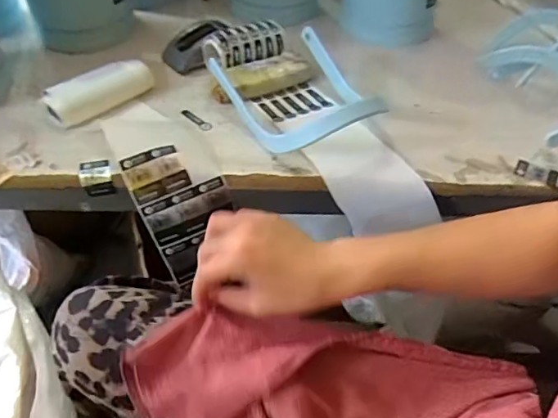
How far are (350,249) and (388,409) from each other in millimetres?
151

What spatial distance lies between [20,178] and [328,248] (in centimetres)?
35.4

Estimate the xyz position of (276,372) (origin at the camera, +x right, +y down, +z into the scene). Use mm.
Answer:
(-3, 140, 423)

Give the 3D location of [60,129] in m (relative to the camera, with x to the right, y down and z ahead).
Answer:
(-0.265, -0.096, 0.590)

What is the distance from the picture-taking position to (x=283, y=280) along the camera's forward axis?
16.24 inches

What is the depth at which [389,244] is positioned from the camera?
42.4 cm

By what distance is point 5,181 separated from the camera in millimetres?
533

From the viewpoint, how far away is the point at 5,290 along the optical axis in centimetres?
52.0

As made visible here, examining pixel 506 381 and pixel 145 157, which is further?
pixel 145 157

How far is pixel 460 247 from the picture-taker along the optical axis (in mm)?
424

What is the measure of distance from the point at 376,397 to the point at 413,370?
1.66 inches

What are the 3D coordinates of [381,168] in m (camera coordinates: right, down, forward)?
(0.117, -0.047, 0.569)

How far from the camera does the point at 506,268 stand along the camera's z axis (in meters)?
0.425

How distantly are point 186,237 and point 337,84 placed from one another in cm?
30.3

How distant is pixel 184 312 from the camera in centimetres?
45.7

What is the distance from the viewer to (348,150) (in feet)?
1.905

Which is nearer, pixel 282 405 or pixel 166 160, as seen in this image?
pixel 282 405

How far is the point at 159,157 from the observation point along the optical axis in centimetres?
54.2

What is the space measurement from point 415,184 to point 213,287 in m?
0.262

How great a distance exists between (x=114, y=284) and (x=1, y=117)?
0.287 metres
